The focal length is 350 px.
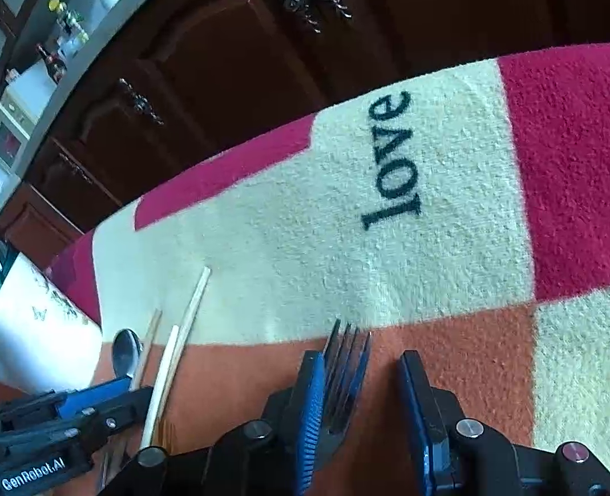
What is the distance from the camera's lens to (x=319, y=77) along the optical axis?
541 millimetres

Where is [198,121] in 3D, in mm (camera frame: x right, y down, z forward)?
(-223, -261, 673)

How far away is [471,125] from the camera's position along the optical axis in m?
0.114

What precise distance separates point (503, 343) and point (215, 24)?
1.988ft

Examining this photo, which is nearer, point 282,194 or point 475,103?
point 475,103

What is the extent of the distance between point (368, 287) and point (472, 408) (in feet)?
0.198

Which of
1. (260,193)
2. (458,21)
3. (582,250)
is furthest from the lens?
(458,21)

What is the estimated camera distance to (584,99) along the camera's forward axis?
0.089 metres

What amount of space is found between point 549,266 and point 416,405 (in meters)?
0.062

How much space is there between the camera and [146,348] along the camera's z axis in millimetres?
216

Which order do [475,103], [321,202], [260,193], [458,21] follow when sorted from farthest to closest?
[458,21] > [260,193] > [321,202] > [475,103]

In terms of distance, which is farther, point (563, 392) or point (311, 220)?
point (311, 220)

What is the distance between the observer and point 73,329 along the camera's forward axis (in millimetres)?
258

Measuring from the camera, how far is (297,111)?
1.998 feet

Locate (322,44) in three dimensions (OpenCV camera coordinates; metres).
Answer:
(0.018, -0.321, 0.488)

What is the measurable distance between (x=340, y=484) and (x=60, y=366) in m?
0.260

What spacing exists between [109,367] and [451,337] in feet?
0.866

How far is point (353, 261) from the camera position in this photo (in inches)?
5.52

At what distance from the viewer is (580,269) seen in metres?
0.087

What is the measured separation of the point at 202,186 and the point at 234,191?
2.9cm

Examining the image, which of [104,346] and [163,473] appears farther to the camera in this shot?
[104,346]

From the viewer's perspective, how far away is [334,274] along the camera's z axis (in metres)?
0.146

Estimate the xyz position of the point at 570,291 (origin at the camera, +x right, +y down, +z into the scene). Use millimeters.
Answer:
(83, 13, 88)
